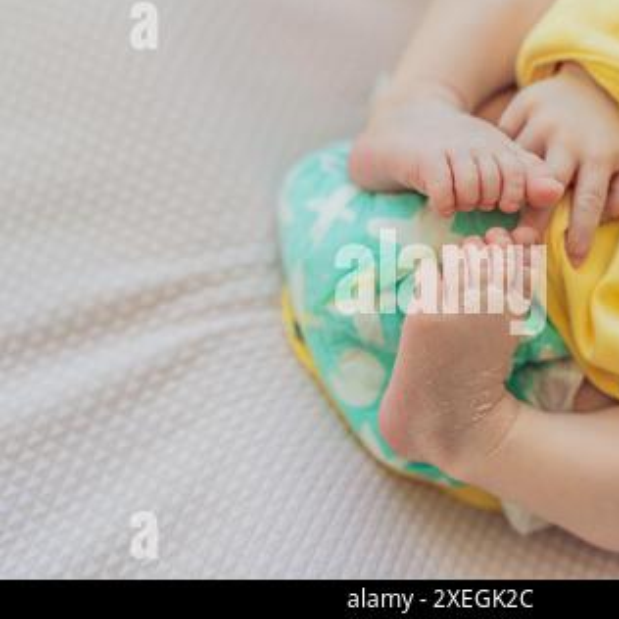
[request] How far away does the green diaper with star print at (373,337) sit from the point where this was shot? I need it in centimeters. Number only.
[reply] 68.3
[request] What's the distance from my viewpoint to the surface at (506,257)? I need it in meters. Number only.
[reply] 0.646
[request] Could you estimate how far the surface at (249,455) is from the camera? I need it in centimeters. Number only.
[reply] 69.8
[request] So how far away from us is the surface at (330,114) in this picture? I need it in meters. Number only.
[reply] 0.807
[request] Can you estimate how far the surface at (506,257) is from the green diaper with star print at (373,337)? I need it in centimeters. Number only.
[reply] 6.9
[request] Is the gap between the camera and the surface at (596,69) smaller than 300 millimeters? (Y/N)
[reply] N
